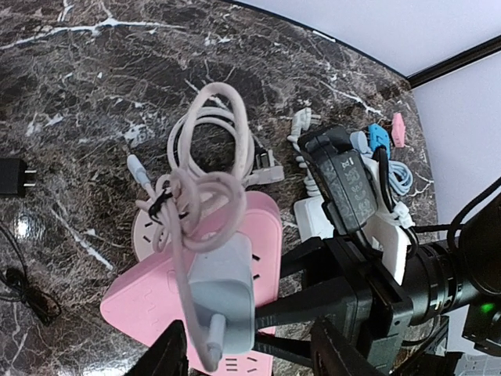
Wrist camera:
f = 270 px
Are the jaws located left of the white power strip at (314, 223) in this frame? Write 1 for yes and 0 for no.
1
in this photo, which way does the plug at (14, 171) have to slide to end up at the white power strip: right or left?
right
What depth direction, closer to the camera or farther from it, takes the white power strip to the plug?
closer
